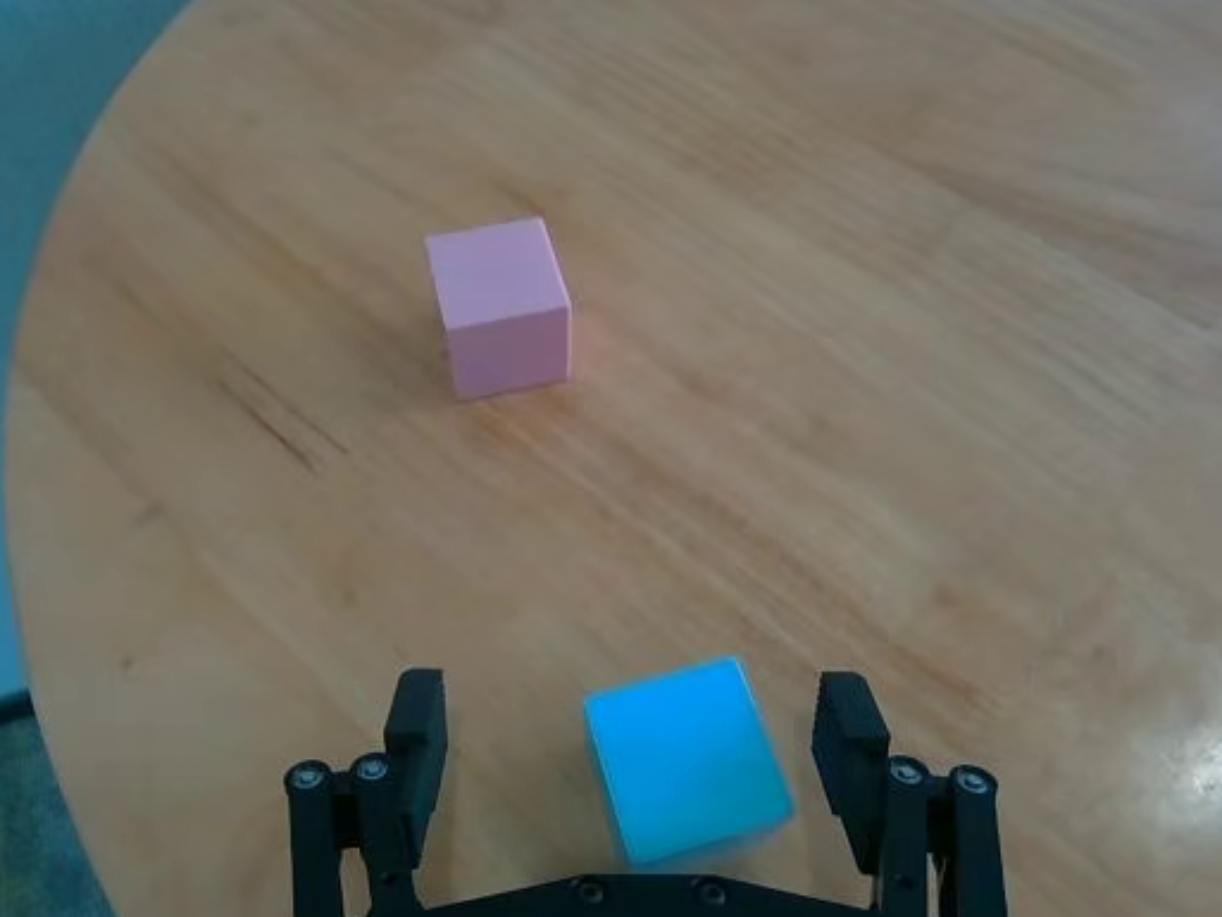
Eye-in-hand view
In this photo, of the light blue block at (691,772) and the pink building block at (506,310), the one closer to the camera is the light blue block.
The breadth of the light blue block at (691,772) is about 0.03 metres.
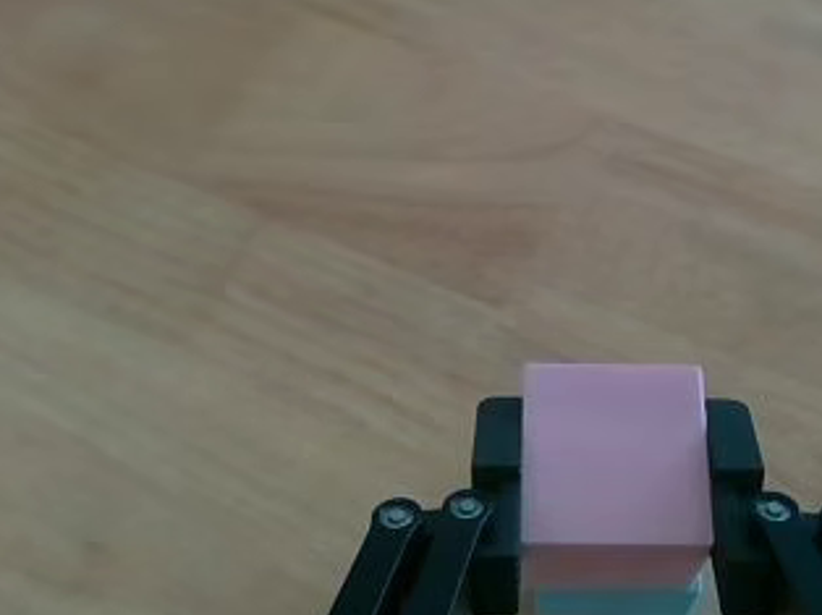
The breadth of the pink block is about 0.03 metres.
